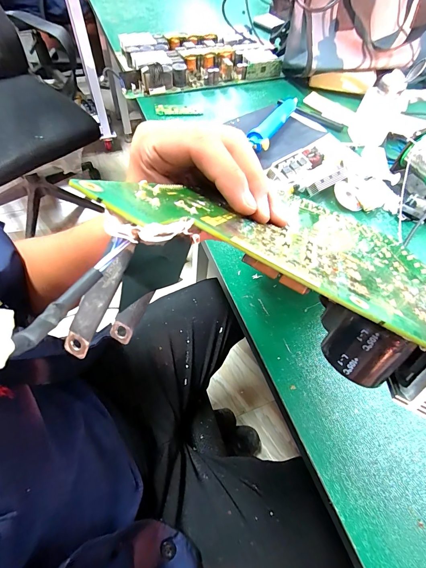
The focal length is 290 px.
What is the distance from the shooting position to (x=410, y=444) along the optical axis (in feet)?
0.885

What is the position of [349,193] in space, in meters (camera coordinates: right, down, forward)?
(0.211, -0.140, 0.444)

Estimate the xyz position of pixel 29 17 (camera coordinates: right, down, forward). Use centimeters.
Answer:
(-65.0, -94.8, 101.5)

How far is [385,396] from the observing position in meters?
0.290

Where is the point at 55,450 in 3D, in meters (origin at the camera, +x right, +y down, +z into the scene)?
(-0.142, 0.151, 0.259)

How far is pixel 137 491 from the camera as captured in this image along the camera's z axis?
33.4cm

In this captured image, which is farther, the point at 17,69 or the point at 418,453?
the point at 17,69

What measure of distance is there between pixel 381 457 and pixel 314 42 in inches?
28.51

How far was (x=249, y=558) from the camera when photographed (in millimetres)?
364

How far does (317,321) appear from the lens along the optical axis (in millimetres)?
329

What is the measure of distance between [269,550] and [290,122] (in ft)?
2.221

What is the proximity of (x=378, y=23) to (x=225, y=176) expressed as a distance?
74.1cm

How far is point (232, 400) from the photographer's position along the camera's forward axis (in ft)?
3.264

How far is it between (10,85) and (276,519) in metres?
1.582

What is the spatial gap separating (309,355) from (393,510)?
0.140 m

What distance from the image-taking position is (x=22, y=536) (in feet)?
0.598

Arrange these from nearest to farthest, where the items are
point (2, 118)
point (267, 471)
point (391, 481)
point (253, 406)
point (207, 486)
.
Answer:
1. point (391, 481)
2. point (207, 486)
3. point (267, 471)
4. point (253, 406)
5. point (2, 118)

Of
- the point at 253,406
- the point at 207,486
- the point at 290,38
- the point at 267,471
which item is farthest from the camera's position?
the point at 253,406

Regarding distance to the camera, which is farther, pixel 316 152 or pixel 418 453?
pixel 316 152

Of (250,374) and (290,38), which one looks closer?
(290,38)

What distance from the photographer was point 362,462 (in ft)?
0.845

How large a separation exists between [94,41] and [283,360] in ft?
8.149

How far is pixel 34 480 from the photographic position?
0.706 feet
